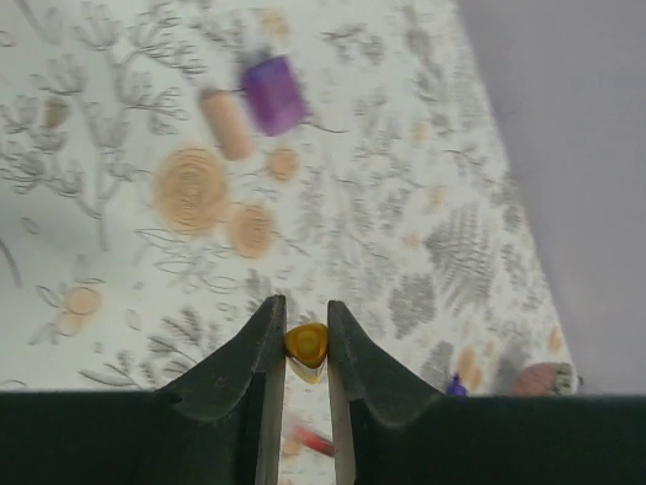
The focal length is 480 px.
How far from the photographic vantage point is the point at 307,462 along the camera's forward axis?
1.019ft

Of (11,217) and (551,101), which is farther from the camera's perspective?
(551,101)

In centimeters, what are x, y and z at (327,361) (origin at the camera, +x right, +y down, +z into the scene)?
(0.1, 3.2, 12.8)

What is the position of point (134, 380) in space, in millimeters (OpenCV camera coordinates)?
(-83, 61, 208)

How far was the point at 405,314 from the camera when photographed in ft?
1.225

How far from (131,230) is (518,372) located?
0.548m

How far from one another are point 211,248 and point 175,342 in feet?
0.154

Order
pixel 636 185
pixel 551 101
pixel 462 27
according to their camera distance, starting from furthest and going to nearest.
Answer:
pixel 636 185, pixel 551 101, pixel 462 27

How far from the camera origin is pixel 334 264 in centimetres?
29.9

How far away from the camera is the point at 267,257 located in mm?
256

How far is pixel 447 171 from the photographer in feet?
1.264

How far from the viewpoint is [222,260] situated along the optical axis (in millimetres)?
234

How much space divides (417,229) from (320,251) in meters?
0.108

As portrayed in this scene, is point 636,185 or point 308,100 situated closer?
point 308,100

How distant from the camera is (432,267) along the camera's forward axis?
39.2cm

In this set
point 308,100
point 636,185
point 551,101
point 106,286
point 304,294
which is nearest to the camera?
point 106,286

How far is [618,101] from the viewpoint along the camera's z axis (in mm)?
378

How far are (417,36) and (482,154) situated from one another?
0.141 metres

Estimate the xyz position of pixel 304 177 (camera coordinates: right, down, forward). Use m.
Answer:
(-0.010, -0.035, 0.267)

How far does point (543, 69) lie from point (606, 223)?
20.5cm

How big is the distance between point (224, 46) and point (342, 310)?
0.473ft

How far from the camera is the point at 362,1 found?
27.8 cm
